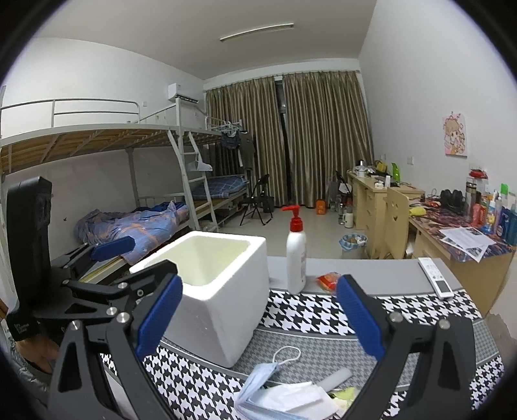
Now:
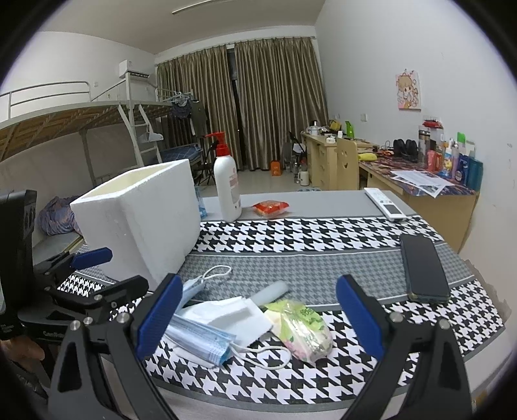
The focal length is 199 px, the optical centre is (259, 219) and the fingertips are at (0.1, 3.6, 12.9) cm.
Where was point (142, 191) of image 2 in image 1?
[226, 288]
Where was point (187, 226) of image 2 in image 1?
[257, 305]
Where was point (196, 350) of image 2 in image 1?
out of view
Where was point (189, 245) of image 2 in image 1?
[257, 320]
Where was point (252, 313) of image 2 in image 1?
[323, 400]
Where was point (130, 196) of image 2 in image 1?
[216, 297]
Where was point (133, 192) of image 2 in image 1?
[219, 293]
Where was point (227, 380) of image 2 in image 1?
out of view
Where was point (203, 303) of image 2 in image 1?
[277, 387]
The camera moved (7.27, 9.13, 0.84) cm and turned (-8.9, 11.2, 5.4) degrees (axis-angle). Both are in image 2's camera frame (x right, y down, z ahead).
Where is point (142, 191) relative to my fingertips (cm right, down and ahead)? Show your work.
Same point in image 1: (226, 288)
Lens distortion: too large to triangulate
Depth by eye ≈ 22.5 cm
Right of the camera ≈ -15.1 cm
Down from the camera ≈ -3.7 cm
Offset = (right, down, depth) − fingertips = (-15.1, -3.7, 22.5) − (0.1, 3.6, 12.9) = (-15.2, -7.3, 9.6) cm
If I closed now, would that point be between the fingertips? no
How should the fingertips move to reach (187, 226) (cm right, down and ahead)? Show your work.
Same point in image 1: (257, 305)
Lens distortion: too large to triangulate
Depth by eye ≈ 34.0 cm
Right of the camera ≈ -12.9 cm
Down from the camera ≈ 1.3 cm
Offset = (right, down, depth) − fingertips = (-12.9, 1.3, 34.0) − (0.1, 3.6, 12.9) = (-13.0, -2.3, 21.1) cm
If I closed now, would that point be between the fingertips? no
